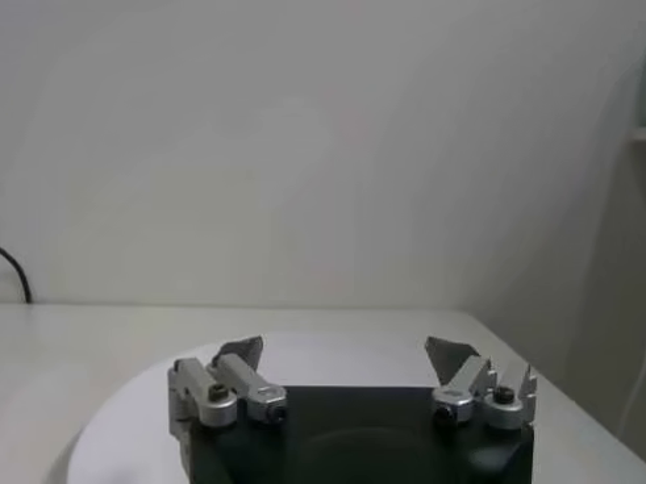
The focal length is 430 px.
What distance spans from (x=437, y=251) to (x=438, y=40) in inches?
11.36

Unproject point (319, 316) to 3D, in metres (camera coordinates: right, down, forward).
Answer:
(-0.006, 0.104, 0.603)

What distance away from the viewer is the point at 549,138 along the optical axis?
0.608 meters

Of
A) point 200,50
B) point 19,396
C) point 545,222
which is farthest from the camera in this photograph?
point 545,222

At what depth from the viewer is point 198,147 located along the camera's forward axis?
0.574m

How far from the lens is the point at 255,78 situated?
561mm

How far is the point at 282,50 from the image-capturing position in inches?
21.87

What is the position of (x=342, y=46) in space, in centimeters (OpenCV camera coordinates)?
(2.6, -25.4, 56.0)

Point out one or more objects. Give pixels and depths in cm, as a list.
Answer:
- white plate (321,355): 47.7 cm

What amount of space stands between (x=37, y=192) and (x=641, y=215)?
2.843ft

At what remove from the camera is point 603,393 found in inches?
27.80

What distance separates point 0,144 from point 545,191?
74.9 centimetres

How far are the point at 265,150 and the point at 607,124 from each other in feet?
1.603

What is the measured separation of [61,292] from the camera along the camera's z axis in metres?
0.596

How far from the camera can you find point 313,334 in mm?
537

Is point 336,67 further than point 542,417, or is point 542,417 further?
point 336,67

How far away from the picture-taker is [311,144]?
582 millimetres

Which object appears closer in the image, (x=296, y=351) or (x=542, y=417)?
(x=542, y=417)
